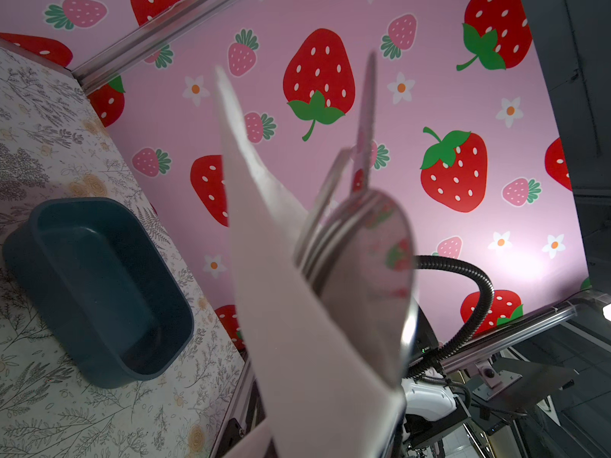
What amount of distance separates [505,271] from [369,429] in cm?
81.1

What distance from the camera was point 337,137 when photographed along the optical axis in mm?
628

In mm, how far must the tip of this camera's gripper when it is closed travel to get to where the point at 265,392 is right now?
30

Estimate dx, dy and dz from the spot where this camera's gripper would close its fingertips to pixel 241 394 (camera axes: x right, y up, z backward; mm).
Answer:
(-151, -305, -495)

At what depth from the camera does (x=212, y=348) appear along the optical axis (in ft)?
1.879

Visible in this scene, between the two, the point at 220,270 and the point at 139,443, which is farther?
the point at 220,270

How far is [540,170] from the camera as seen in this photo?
0.612m

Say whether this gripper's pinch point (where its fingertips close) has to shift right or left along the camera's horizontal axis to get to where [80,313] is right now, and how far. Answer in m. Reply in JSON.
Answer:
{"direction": "left", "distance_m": 0.256}

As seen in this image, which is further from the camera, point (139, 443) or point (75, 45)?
point (75, 45)

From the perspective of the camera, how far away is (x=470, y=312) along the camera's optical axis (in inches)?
27.12

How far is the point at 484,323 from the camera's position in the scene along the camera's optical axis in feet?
2.288

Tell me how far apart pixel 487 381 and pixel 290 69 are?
3.028 ft

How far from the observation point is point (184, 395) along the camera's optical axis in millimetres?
449

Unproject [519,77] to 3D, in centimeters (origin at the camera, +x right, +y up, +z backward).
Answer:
(49.4, 32.5, -58.0)

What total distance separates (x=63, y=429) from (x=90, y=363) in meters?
0.062

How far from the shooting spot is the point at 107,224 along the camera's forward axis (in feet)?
1.407

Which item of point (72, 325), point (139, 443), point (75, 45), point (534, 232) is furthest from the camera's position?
point (534, 232)

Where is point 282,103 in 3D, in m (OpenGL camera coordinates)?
(-0.052, 0.276, -0.624)

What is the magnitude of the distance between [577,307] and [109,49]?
129.9 centimetres

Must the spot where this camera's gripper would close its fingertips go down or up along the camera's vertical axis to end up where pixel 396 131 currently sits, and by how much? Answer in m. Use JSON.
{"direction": "up", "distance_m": 0.275}

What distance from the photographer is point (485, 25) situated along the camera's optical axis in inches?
22.47

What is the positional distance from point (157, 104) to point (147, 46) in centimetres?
10.8

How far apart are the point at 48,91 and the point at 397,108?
68.8 centimetres

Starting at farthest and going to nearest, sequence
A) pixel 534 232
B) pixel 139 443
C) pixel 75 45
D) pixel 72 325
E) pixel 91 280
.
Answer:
pixel 534 232
pixel 75 45
pixel 91 280
pixel 139 443
pixel 72 325

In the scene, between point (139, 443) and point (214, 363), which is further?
point (214, 363)

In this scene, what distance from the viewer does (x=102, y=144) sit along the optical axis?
556 mm

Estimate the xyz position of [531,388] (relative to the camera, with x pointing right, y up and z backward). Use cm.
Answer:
(53.9, -35.5, -56.5)
